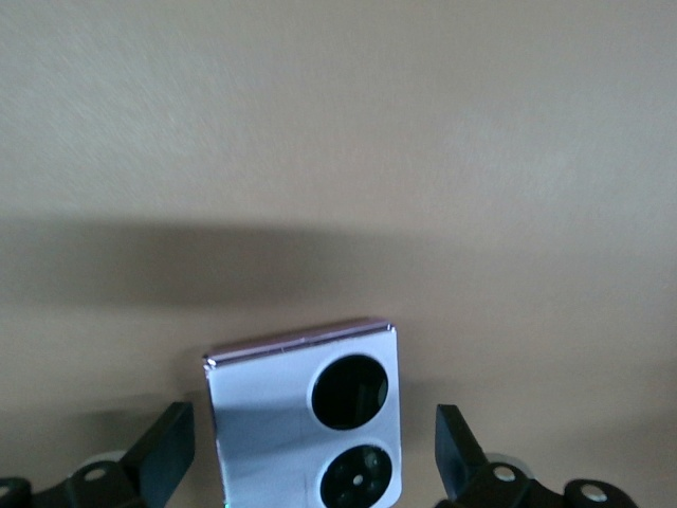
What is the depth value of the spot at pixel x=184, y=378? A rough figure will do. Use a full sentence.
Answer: The camera sees the spot at pixel x=184, y=378 at a depth of 15 centimeters.
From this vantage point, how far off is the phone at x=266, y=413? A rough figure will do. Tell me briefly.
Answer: The depth of the phone at x=266, y=413 is 15 centimeters.
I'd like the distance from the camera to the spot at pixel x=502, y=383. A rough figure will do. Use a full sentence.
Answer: The distance between the camera and the spot at pixel x=502, y=383 comes out to 21 centimeters.
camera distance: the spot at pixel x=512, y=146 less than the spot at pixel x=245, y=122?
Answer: no
